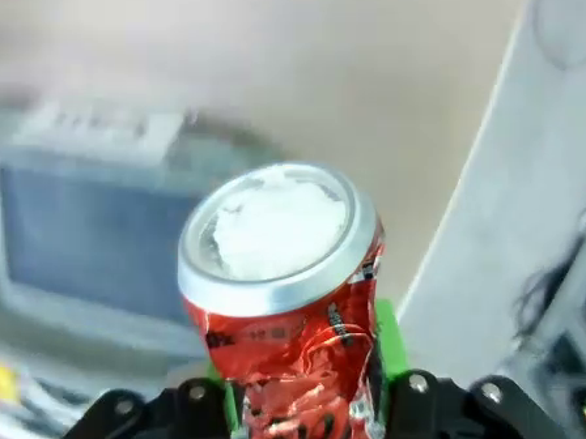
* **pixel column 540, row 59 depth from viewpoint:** 45 inches
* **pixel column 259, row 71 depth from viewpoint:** 13 inches
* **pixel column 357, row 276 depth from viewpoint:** 4 inches
